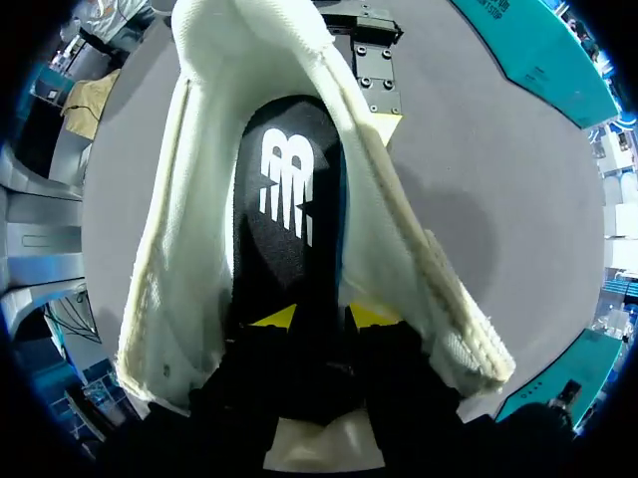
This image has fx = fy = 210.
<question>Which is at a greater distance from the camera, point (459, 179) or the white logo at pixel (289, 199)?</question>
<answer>point (459, 179)</answer>
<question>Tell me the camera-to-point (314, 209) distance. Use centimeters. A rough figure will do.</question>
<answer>10 centimeters</answer>
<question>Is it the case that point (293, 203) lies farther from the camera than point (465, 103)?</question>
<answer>no</answer>
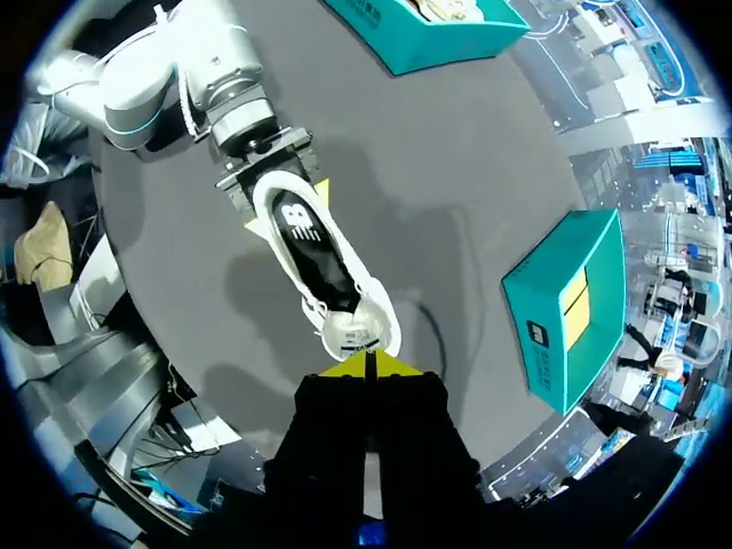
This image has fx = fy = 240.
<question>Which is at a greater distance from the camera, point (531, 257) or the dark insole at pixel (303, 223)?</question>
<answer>point (531, 257)</answer>
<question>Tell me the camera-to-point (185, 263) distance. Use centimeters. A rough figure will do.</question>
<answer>30 centimeters</answer>
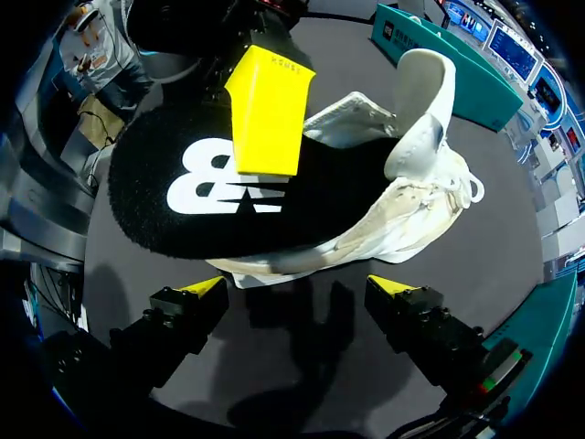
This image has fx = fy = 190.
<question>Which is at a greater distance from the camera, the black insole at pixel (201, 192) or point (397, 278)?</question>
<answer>point (397, 278)</answer>
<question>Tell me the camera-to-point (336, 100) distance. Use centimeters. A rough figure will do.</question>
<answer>26 centimeters</answer>
